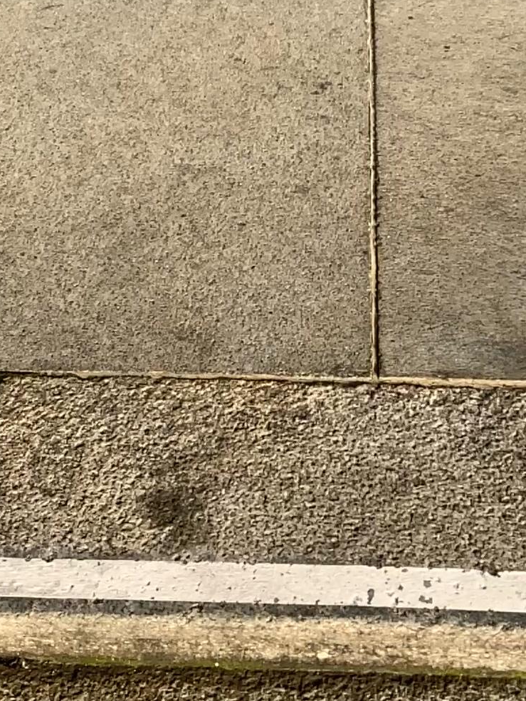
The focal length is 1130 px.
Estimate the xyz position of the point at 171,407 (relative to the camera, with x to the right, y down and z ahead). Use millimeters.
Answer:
(-109, 67, 1382)

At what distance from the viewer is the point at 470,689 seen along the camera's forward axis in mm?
1245

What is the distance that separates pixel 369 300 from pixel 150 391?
32cm

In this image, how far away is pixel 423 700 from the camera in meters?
1.24

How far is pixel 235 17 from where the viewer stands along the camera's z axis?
2.23 meters

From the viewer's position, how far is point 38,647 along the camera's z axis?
4.23 ft

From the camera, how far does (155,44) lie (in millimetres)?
2144

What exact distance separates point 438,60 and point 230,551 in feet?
3.83

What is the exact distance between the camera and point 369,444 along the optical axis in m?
1.32

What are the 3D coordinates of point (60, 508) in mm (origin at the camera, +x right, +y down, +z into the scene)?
(-221, 171, 1275)

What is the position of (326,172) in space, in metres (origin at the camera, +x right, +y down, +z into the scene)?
(0.10, -0.28, 1.77)

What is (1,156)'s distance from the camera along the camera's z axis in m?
1.84

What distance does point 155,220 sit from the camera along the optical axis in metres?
1.68

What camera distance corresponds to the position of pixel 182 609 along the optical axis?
3.87ft
